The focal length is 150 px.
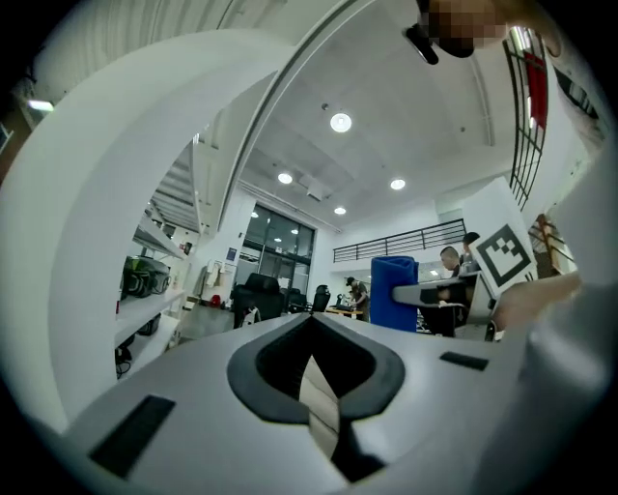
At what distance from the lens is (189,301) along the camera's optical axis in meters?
3.827

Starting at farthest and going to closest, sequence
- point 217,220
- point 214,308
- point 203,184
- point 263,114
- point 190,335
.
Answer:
point 214,308, point 217,220, point 203,184, point 190,335, point 263,114

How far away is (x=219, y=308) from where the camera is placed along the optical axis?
4248 mm

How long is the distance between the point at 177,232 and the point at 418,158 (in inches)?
356.74

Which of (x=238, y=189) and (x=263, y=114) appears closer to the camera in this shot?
(x=263, y=114)

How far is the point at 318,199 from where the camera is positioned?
5.720 meters

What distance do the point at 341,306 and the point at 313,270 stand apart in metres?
3.796

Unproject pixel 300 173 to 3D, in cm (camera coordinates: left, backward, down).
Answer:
(36.4, -602.3, -301.2)

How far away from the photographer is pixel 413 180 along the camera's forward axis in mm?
5104

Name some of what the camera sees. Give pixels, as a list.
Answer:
- cloth (382,307)

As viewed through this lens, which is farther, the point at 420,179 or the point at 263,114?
the point at 420,179

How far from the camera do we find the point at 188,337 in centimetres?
169.6

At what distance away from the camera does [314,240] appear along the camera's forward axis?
7739mm

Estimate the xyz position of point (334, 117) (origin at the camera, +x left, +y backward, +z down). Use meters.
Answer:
(-0.628, -2.916, -3.080)

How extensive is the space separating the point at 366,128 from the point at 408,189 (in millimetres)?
3363

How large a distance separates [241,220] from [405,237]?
21.519 feet

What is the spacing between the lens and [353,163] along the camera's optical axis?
5207mm

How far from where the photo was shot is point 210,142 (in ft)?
5.001
